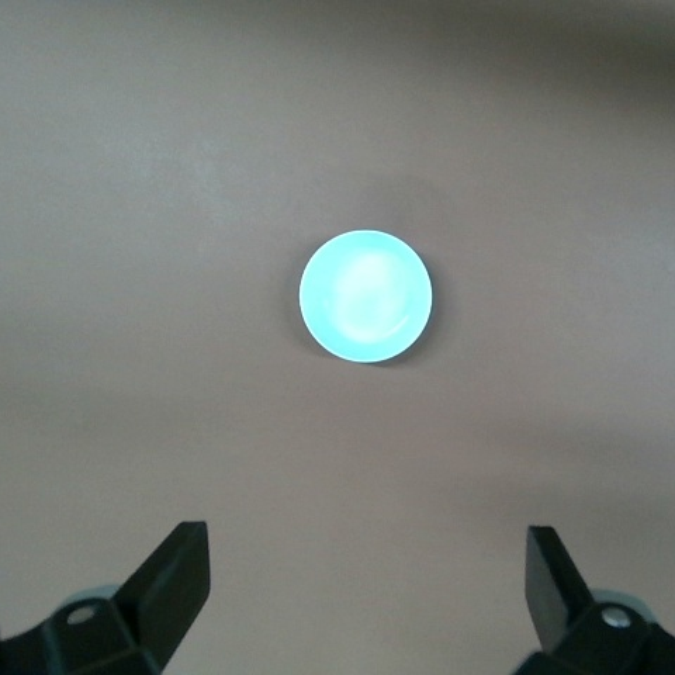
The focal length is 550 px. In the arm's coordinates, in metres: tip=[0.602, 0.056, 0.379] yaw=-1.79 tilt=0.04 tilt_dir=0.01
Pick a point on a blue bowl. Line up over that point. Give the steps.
Blue bowl: at (364, 296)
Where the gripper would land: (398, 372)
Gap right in the image ≈ -0.031 m
Gap up in the image ≈ 0.076 m
Image right, in the arm's axes = (cos(yaw), sin(yaw)) = (cos(-1.79), sin(-1.79)) = (-0.217, -0.976)
Image up, in the arm's axes = (-sin(yaw), cos(yaw)) = (0.976, -0.217)
Move = gap right × image right + gap up × image up = -0.031 × (-0.217, -0.976) + 0.076 × (0.976, -0.217) = (0.081, 0.014) m
Target = tip + move = (0.602, 0.056) + (0.081, 0.014) = (0.683, 0.070) m
Length of the move = √(0.081² + 0.014²) = 0.082 m
Lined up to begin with (within 0.02 m)? 0.082 ≥ 0.02, so no
